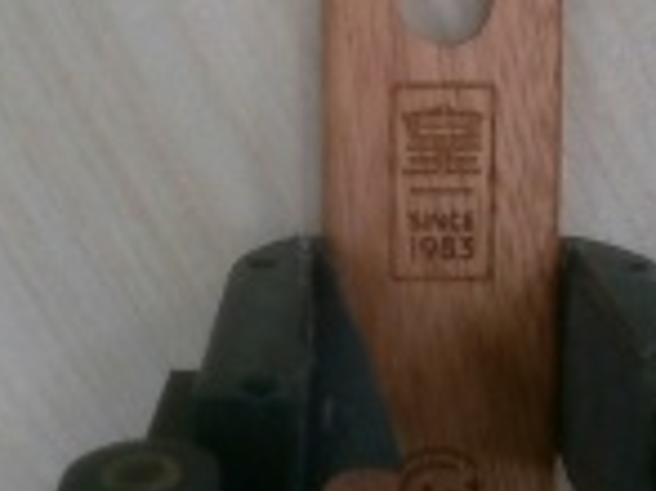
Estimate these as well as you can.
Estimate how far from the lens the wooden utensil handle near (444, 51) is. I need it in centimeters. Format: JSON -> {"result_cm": 8.7}
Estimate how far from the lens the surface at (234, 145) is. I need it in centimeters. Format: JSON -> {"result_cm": 11.1}
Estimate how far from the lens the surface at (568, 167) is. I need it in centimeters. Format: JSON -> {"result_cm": 11.1}
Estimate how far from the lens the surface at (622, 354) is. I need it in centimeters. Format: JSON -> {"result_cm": 7.7}
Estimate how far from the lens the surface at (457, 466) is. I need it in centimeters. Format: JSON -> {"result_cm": 8.9}
